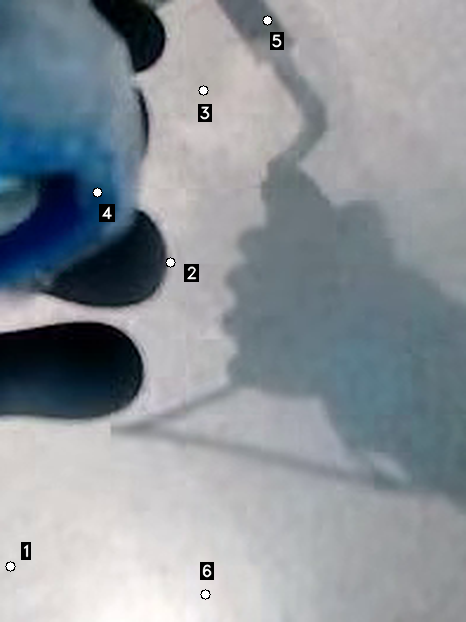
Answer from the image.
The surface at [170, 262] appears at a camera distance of 40.8 centimetres.
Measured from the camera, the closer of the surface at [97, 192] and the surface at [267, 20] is the surface at [97, 192].
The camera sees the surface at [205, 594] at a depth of 37.6 centimetres.
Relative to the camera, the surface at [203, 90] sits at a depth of 42.6 centimetres.
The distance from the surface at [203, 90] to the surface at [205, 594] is 26.6 centimetres.
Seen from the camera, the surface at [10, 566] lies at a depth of 39.5 centimetres.
